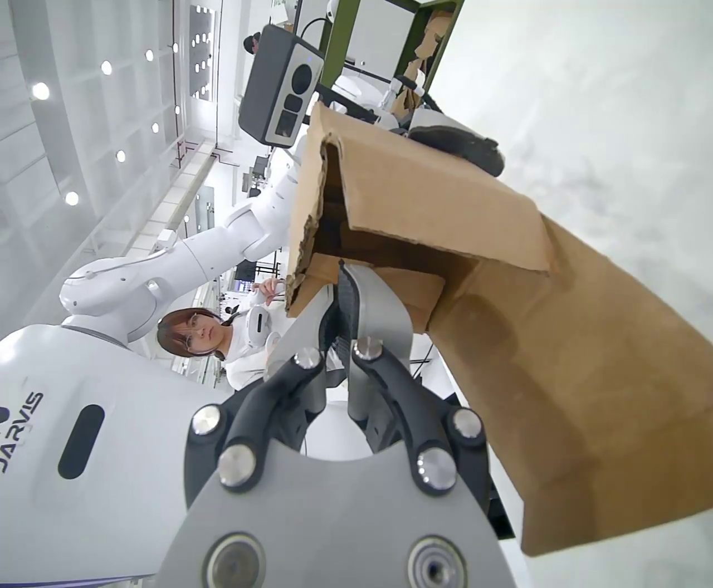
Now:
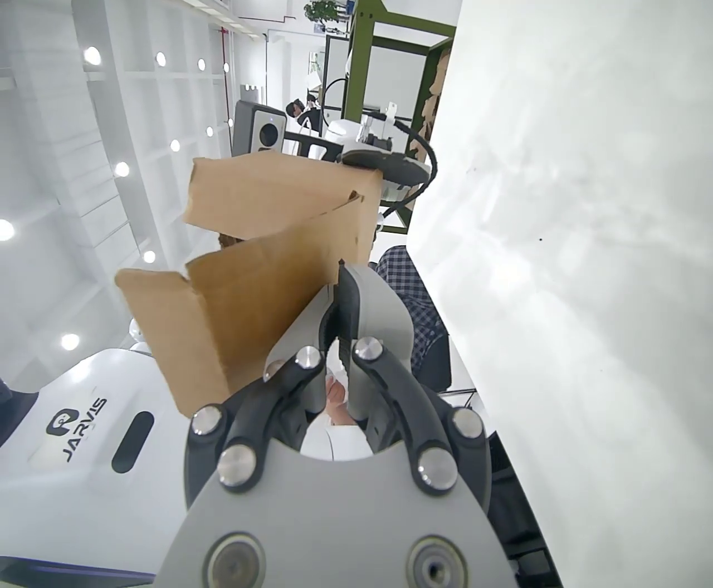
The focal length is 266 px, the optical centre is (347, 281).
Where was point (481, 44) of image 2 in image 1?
[499, 19]
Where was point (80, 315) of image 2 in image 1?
out of view
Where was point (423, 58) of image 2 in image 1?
[411, 15]
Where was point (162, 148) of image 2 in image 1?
[91, 70]
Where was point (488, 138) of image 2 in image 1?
[493, 125]
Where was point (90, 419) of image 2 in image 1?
[25, 418]
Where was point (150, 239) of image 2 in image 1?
[72, 178]
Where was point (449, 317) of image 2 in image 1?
hidden
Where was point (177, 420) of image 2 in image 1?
[132, 412]
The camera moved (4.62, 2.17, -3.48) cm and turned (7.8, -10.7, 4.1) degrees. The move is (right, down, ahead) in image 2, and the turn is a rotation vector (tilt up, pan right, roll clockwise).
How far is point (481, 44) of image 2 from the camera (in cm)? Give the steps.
Same point in image 1: (499, 19)
Lens distortion: too large to triangulate
Depth by eye ≈ 37.4 cm
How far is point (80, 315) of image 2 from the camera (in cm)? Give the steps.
Same point in image 1: out of view, so can't triangulate
Depth by eye ≈ 336.4 cm
